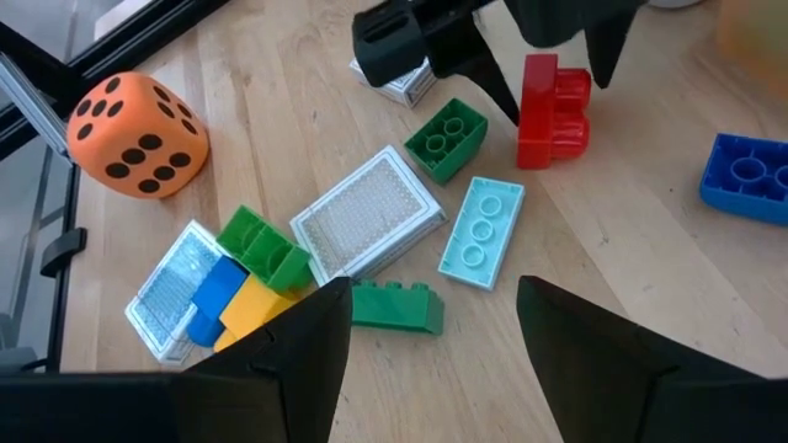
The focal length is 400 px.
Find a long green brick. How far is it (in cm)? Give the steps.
Location: (398, 308)
Edges: (396, 329), (399, 283)
Apparent span = √((399 − 396)² + (329 − 283)²) = 46 px
Real span ≈ 2.4 cm
Distance = focal length × real span ÷ apparent span = 400 × 2.4 ÷ 46 = 20.9 cm
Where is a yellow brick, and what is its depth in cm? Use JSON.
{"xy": [255, 305], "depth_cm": 24.9}
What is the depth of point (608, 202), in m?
0.22
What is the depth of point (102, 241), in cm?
38.7
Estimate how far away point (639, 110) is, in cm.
23.5
